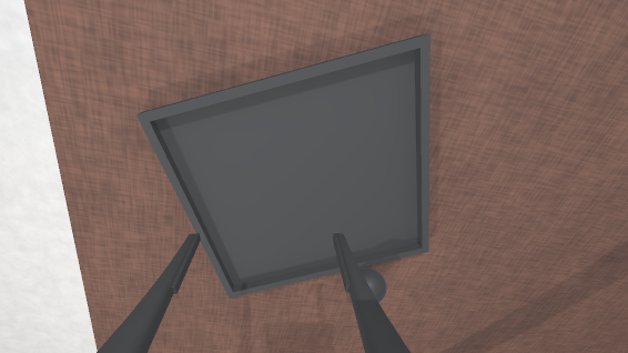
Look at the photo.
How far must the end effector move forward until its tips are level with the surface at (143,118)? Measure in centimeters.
About 11.2 centimeters along the axis.
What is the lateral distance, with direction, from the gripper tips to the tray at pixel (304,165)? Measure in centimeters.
2.8 centimeters right.
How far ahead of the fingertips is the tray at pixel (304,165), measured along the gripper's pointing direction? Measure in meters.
0.127 meters along the approach axis.
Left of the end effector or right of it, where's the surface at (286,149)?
right
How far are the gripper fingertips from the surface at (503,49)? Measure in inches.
I'd put it at 9.9 inches.
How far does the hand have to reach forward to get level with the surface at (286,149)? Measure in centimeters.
That'd be 12.7 centimeters.
